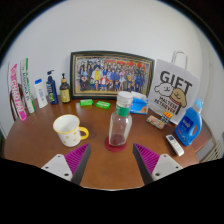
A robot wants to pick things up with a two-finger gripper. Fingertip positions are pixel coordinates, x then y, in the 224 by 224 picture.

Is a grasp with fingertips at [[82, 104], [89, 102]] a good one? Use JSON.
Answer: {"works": false, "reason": "too_narrow"}

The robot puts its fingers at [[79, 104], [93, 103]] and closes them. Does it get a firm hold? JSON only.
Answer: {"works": true}

